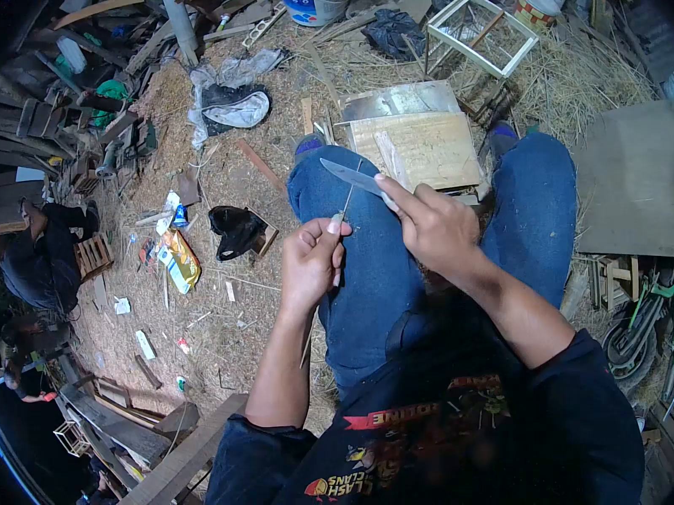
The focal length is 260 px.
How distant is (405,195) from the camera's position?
0.30 metres

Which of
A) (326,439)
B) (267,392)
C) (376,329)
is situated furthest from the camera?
(376,329)

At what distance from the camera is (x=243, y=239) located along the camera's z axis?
0.77 m

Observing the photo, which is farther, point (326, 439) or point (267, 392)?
point (267, 392)

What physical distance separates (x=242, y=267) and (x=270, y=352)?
2.228ft

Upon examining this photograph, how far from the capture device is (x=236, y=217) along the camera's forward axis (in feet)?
2.53

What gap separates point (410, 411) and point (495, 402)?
114 millimetres

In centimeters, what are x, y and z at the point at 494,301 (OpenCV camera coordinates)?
(19.7, 6.0, 27.9)

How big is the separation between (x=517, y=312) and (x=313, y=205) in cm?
30.2

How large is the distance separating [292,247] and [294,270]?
0.088 ft

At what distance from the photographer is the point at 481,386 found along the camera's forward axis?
24.1 centimetres

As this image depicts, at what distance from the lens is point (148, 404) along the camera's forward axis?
3.915 ft

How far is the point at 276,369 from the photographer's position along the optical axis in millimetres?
312

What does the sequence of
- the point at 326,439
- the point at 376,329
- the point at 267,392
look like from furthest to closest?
the point at 376,329 → the point at 267,392 → the point at 326,439

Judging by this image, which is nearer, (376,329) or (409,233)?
(409,233)

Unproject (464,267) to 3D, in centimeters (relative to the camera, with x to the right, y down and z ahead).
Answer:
(15.7, 1.8, 29.2)

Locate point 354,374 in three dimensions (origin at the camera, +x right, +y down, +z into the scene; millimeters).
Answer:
(29, 204, 402)

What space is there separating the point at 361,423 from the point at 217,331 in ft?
2.90

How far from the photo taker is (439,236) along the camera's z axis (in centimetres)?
28.0

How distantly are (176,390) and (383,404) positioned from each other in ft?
4.55

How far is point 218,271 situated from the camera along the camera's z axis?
3.188 feet

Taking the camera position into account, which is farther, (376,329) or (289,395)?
(376,329)

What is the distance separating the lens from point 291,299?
300 mm
